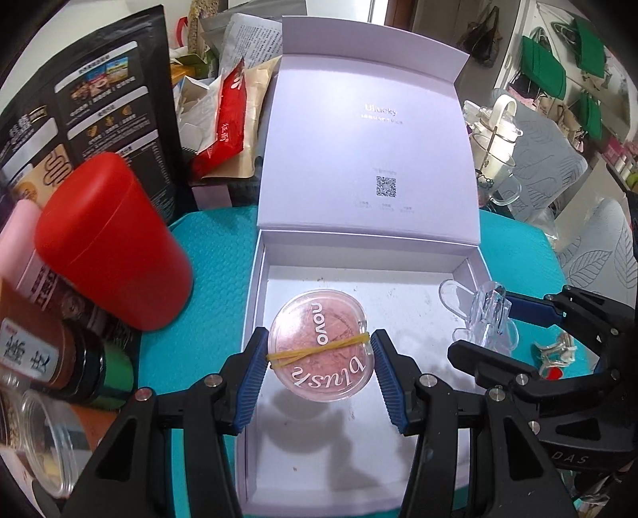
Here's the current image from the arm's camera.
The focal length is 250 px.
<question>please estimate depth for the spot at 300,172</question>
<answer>20.2 cm</answer>
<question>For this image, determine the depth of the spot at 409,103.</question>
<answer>21.0 cm</answer>
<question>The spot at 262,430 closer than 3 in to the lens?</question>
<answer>no</answer>
